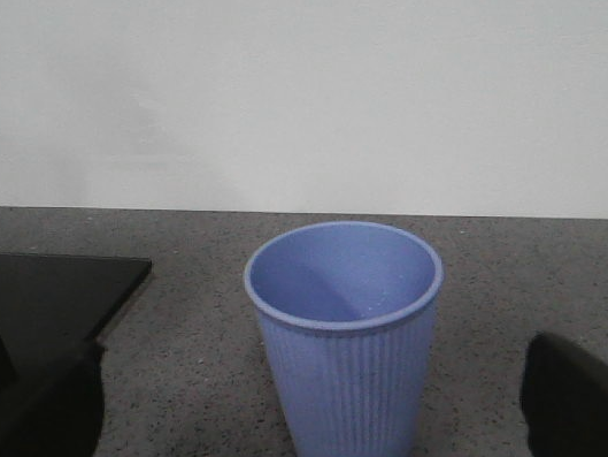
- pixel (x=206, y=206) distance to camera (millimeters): 549
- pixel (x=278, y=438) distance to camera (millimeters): 291
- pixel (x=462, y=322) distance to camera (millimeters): 364
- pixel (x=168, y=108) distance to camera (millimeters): 505
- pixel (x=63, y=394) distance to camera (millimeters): 86
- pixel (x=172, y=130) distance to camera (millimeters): 516
